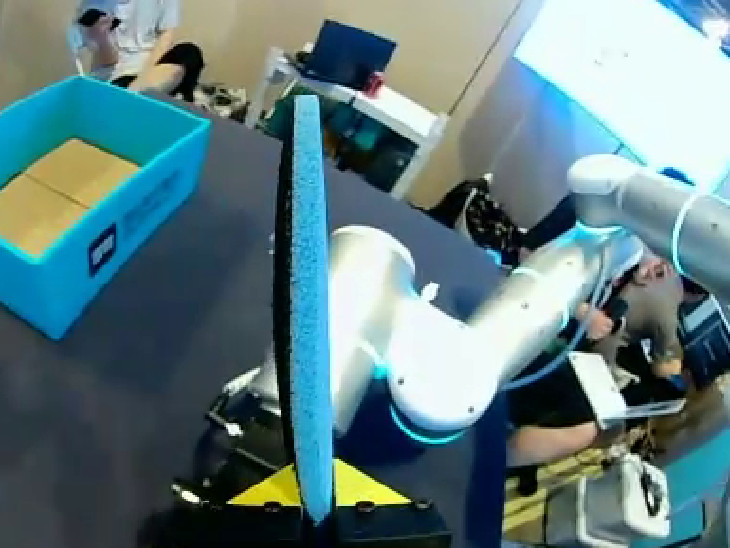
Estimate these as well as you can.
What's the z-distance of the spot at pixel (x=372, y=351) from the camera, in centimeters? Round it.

34 cm.

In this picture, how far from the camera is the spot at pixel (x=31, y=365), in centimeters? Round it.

33 cm.

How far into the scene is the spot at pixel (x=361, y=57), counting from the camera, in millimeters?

1464 mm.

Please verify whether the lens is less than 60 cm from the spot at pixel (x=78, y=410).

Yes.

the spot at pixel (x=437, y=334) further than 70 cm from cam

No.

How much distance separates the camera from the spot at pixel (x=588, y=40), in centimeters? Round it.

131 cm.

